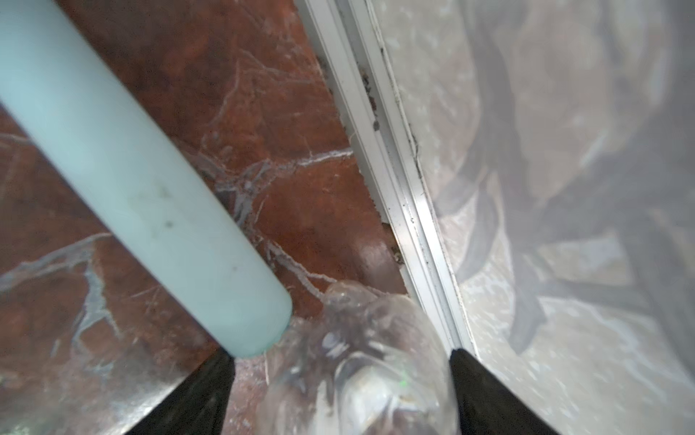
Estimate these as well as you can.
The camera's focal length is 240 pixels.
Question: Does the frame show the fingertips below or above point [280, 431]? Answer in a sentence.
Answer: In the frame, the fingertips are above point [280, 431].

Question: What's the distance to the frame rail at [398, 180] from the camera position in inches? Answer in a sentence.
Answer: The range from the camera to the frame rail at [398, 180] is 6.4 inches.

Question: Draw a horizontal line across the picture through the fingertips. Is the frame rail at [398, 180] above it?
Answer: Yes.

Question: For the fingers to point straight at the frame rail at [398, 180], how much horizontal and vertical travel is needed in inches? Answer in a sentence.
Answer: The alignment correction needed for the frame rail at [398, 180] in the gripper's own frame is 1.7 inches right and 1.4 inches up.

